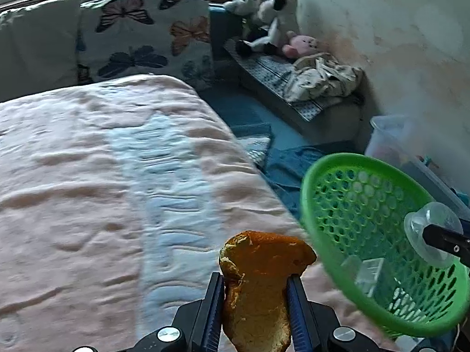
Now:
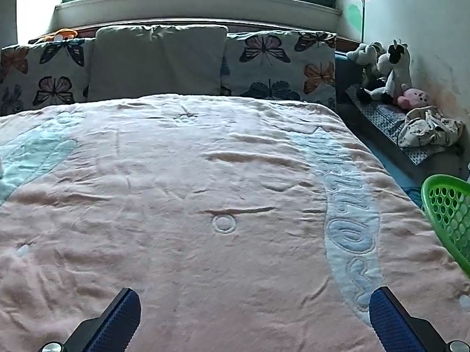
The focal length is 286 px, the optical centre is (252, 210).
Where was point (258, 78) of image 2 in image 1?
[117, 48]
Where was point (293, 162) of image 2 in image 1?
[101, 188]
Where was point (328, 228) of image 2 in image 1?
[142, 307]
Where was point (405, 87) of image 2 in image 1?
[292, 34]
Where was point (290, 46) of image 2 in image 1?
[154, 5]
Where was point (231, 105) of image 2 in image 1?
[50, 104]
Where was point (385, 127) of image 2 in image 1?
[269, 81]
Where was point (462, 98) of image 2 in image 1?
[361, 43]
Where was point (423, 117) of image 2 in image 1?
[313, 66]
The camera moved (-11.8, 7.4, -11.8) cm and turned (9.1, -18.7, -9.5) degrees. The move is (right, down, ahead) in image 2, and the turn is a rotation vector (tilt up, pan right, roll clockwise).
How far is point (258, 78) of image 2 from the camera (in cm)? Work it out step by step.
In image 1: (117, 48)
Lens distortion: too large to triangulate
Depth by eye ~ 112.6 cm
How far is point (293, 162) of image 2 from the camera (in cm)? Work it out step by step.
In image 1: (101, 188)
Lens distortion: too large to triangulate
Depth by eye ~ 40.8 cm
